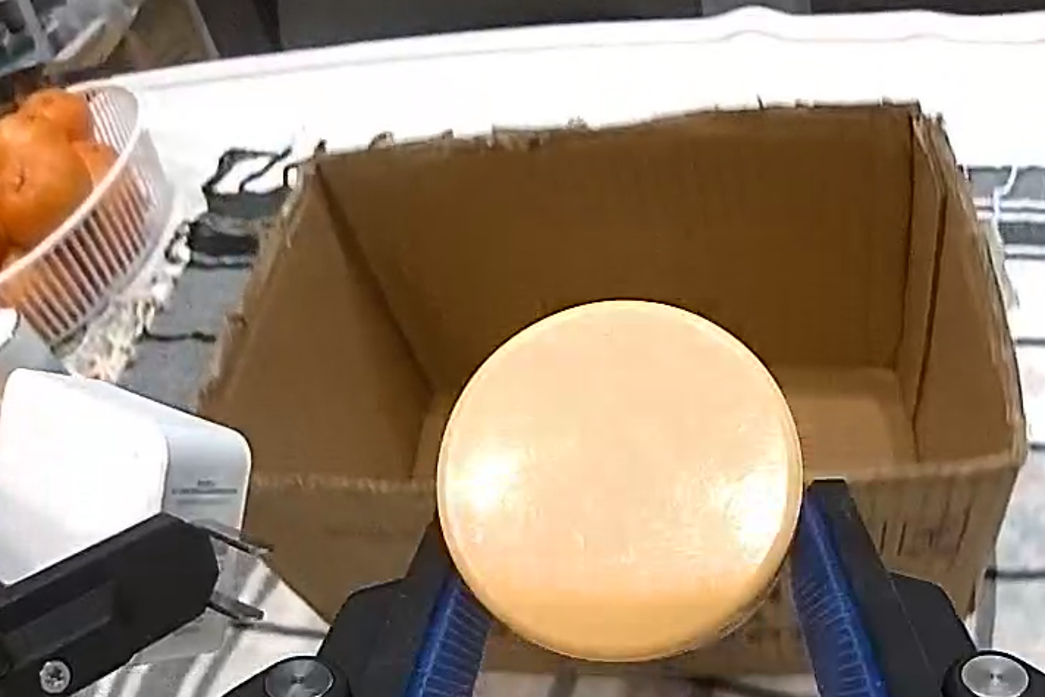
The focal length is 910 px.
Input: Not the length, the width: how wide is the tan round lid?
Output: 3.9cm
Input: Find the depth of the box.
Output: 35.2cm
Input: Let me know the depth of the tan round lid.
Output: 9.3cm
